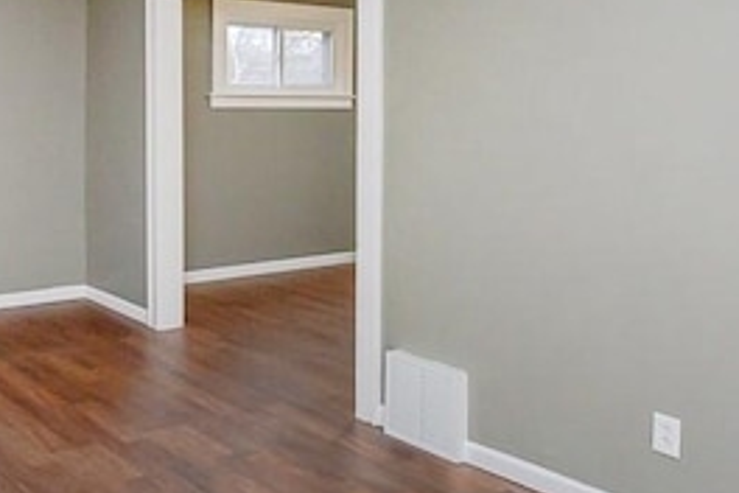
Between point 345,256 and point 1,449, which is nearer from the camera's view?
point 1,449

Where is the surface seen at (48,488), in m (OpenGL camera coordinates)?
(-1.14, -0.86, -3.22)

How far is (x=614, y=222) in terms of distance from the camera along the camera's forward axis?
331 cm

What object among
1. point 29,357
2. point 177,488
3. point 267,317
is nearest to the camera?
point 177,488

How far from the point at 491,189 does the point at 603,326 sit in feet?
2.04

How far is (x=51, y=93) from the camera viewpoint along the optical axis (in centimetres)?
559

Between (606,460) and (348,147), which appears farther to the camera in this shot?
(348,147)

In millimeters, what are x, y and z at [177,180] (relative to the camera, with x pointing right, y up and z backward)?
(-1147, 387, -5350)

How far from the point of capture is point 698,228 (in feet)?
10.2

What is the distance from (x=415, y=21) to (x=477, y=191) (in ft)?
2.43

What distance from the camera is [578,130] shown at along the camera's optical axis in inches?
132

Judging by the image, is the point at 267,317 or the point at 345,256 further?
the point at 345,256

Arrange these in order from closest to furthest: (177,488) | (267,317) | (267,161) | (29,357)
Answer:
(177,488)
(29,357)
(267,317)
(267,161)

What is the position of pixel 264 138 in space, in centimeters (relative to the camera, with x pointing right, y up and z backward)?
(-79, 81, -681)

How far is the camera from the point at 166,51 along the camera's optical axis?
5162 mm

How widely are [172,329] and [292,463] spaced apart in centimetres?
195

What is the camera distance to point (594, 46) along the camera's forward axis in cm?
328

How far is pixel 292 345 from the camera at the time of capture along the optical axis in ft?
17.2

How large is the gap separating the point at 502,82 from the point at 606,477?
1397mm

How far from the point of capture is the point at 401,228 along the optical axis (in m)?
3.93

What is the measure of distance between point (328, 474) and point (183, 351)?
1.66 m

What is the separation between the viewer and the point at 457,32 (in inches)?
144

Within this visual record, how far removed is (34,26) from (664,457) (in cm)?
422
